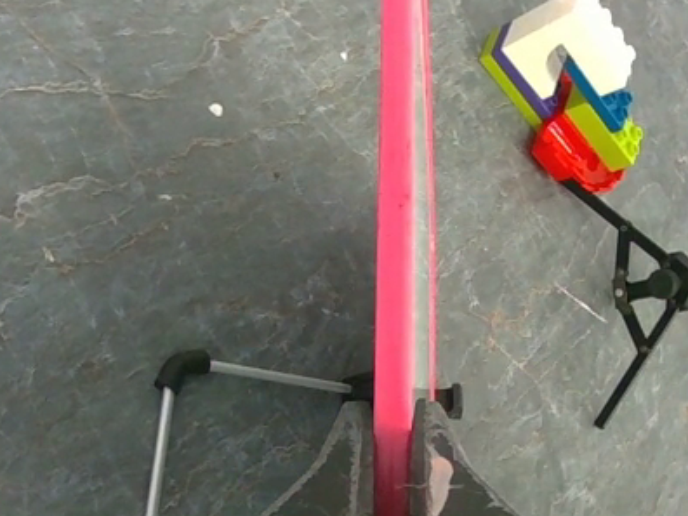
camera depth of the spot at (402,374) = 12.4 cm
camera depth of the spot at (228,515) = 33.0 cm
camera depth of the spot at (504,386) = 46.6 cm
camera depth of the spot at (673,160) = 69.1 cm
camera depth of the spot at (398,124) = 14.0 cm
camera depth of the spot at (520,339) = 48.6 cm
